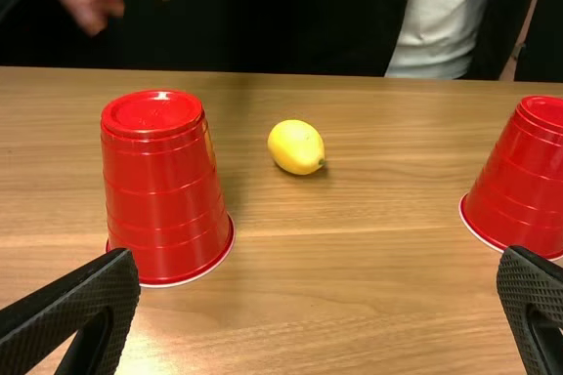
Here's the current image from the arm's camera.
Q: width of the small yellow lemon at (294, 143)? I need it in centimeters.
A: Side to side, the width of the small yellow lemon at (294, 143) is about 5.5 centimeters.
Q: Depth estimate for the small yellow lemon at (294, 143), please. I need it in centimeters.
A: Looking through the camera, the small yellow lemon at (294, 143) is about 36.2 centimeters away.
